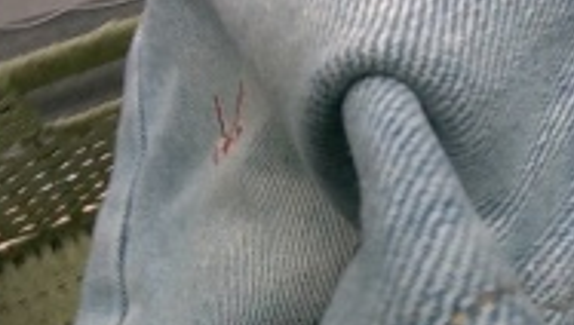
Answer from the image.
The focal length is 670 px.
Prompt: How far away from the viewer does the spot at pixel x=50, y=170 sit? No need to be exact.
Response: approx. 15 inches

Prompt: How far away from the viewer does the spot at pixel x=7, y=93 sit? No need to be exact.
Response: approx. 13 inches

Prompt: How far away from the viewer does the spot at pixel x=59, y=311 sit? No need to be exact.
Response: approx. 15 inches

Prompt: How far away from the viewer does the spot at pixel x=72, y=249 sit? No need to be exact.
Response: approx. 16 inches

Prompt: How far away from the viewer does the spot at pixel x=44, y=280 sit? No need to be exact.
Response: approx. 15 inches

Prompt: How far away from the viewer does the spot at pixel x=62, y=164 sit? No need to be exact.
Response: approx. 15 inches

